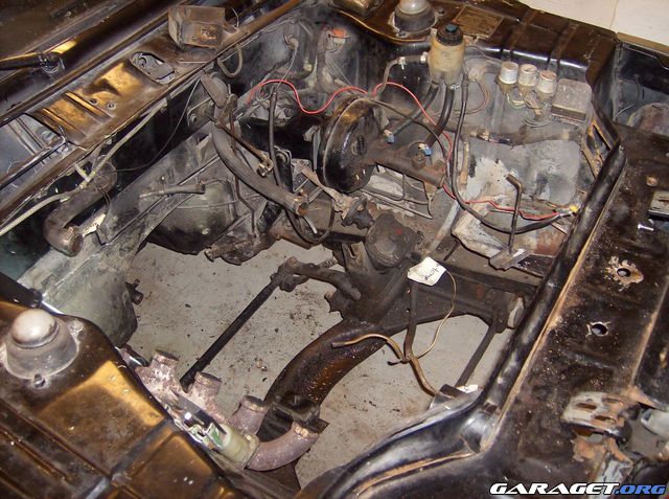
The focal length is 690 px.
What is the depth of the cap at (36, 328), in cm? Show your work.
Opposite edges: (9, 328), (57, 328)
Actual size ≈ 5.7 cm
Size in the image = 57 - 9 = 48 px
Distance from the camera = focal length * actual size / size in the image = 690 * 5.7 / 48 = 81.9 cm
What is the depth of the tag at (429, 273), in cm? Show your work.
Opposite edges: (412, 266), (435, 284)
Actual size ≈ 5.9 cm
Size in the image = sqrt((435 - 412)^2 + (284 - 266)^2) = 29 px
Distance from the camera = focal length * actual size / size in the image = 690 * 5.9 / 29 = 140.4 cm
